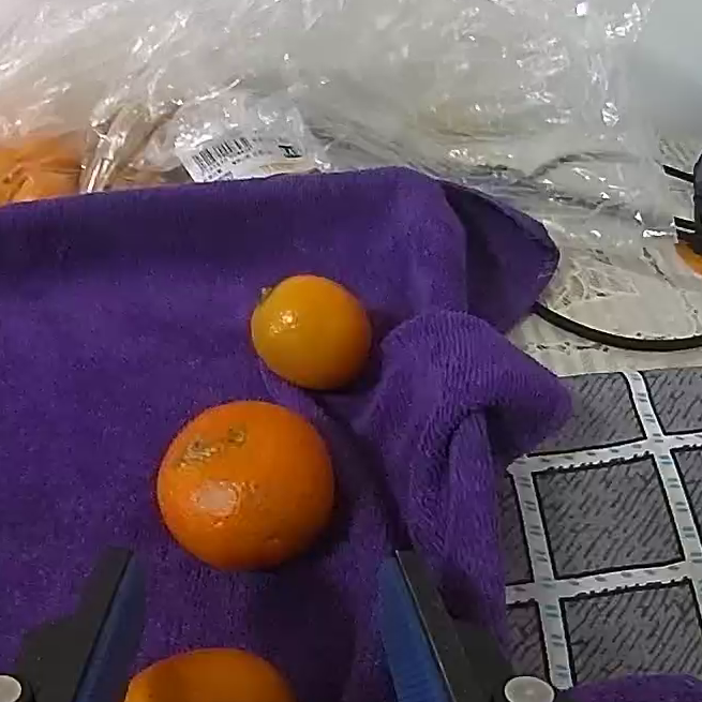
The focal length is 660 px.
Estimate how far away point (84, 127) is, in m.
0.308
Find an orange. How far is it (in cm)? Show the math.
Pixel: (245, 475)
Opposite edges: (157, 485), (333, 485)
Size in pixels = 333 - 157 = 176 px
Actual size: about 4.1 cm
Depth = focal length * actual size / size in pixels = 660 * 4.1 / 176 = 15.4 cm
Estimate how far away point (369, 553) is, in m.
0.146
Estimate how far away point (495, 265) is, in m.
0.219
